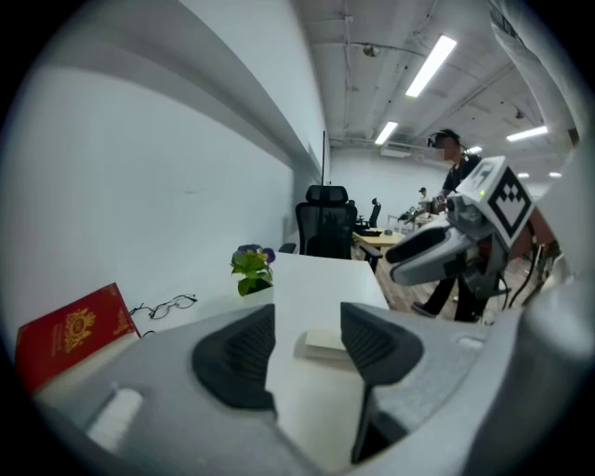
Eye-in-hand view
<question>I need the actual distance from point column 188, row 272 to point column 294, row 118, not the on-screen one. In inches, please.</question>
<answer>They're about 38 in apart.</answer>
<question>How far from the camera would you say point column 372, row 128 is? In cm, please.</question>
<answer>I'd estimate 273 cm.</answer>
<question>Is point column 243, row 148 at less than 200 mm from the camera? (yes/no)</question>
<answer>No</answer>
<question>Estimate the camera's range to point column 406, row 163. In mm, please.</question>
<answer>Approximately 3412 mm.</answer>
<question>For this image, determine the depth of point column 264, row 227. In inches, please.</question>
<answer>Around 33 in.</answer>
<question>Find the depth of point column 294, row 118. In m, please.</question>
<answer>I'd say 0.72 m.</answer>
